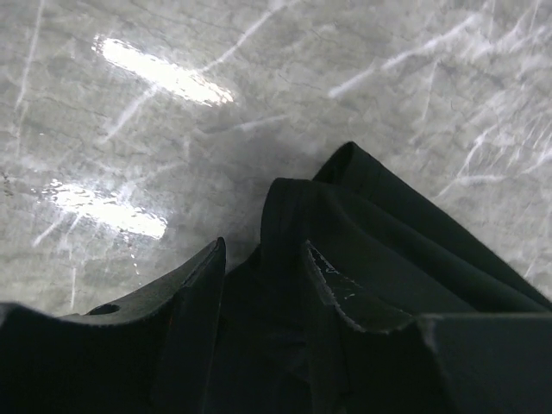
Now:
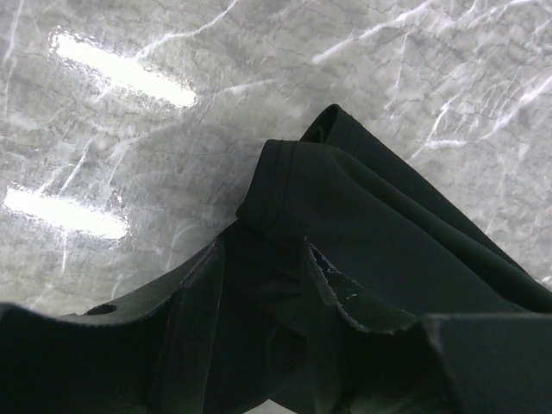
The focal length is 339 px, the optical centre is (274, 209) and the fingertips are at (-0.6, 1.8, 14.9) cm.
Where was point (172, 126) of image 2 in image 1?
[179, 165]
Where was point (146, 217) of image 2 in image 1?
[153, 256]
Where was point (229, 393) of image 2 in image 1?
out of view
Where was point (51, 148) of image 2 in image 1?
[60, 189]
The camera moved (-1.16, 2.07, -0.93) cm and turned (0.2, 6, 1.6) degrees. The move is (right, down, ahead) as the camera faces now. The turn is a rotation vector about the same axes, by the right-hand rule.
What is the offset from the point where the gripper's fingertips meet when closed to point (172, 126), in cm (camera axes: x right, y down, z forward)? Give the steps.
In image 1: (179, 165)
Lens distortion: small
Without the rotation = (179, 165) rotated by (-0.2, -6, -1.6) degrees = (138, 168)
Parallax in y = 168 − 126 = 42 px
Pixels from centre = 168 − 209 = -41 px
Depth = (focal length × move down − pixels from centre × move ahead) / parallax = (339 × 2.07 − (-41) × (-0.93)) / 42 = (701.73 − 38.13) / 42 = 663.6 / 42 = 15.8 cm
Right of the camera = (x − centre x) × depth / focal length = (172 − 274) × 15.8 / 339 = -4.8 cm
Down from the camera = (y − centre y) × depth / focal length = (126 − 209) × 15.8 / 339 = -3.9 cm
Offset = (right, down, depth) − fingertips = (-4.8, -3.9, 15.8) − (-0.6, 1.8, 14.9) = (-4.2, -5.7, 0.9) cm
Would the fingertips close on that exact spot? no
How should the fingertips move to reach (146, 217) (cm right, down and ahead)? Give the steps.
In image 1: (153, 256)
Lens distortion: small
Without the rotation = (153, 256) rotated by (-0.2, -6, -1.6) degrees = (113, 263)
Parallax in y = 263 − 217 = 46 px
Pixels from centre = 263 − 209 = 54 px
Depth = (focal length × move down − pixels from centre × move ahead) / parallax = (339 × 2.07 − 54 × (-0.93)) / 46 = (701.73 − (-50.22)) / 46 = 751.95 / 46 = 16.3 cm
Right of the camera = (x − centre x) × depth / focal length = (146 − 274) × 16.3 / 339 = -6.2 cm
Down from the camera = (y − centre y) × depth / focal length = (217 − 209) × 16.3 / 339 = 0.4 cm
Offset = (right, down, depth) − fingertips = (-6.2, 0.4, 16.3) − (-0.6, 1.8, 14.9) = (-5.6, -1.4, 1.4) cm
Would the fingertips close on that exact spot? no
